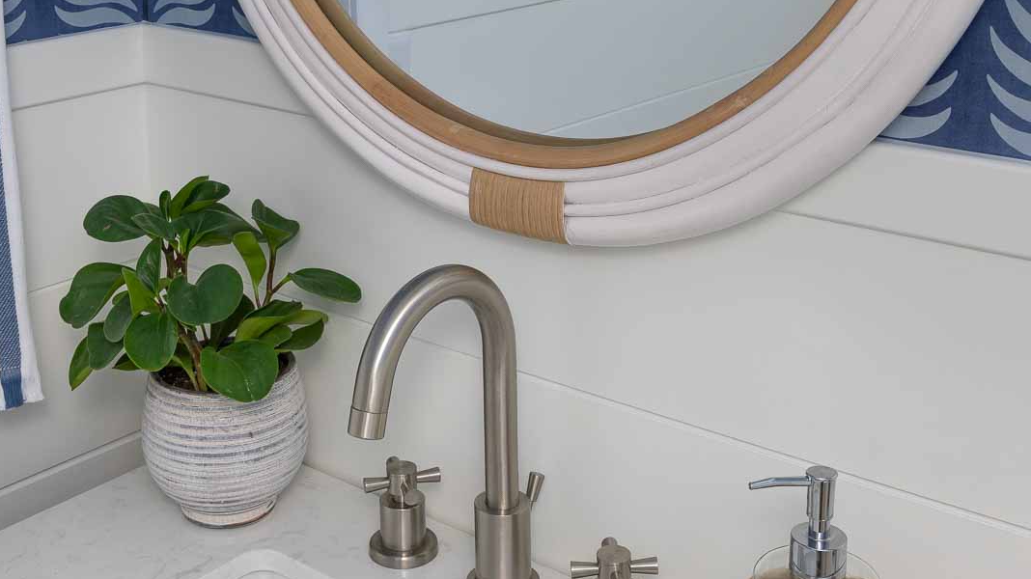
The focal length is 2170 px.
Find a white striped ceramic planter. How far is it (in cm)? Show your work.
Location: (224, 448)
Edges: (144, 456), (305, 439)
Apparent span = √((305 - 144)² + (456 - 439)²) = 162 px
Physical span ≈ 10.8 cm
Depth = focal length × physical span / apparent span = 2170 × 10.8 / 162 = 144.7 cm
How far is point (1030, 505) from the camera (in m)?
1.170
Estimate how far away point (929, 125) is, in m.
1.186
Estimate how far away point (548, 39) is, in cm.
131.9
